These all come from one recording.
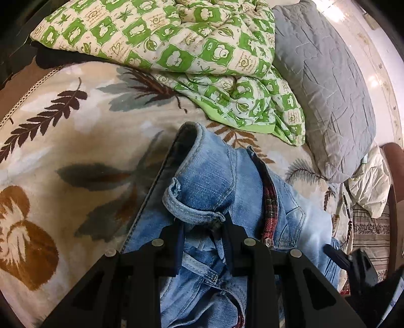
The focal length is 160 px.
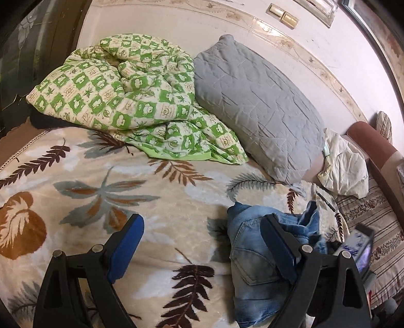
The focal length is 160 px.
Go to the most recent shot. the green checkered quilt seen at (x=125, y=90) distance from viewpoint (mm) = 345
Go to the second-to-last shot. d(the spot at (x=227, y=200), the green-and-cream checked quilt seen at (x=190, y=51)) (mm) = 198
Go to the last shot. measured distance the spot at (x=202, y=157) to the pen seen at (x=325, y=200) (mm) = 621
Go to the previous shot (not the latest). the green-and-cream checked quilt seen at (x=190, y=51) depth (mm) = 162
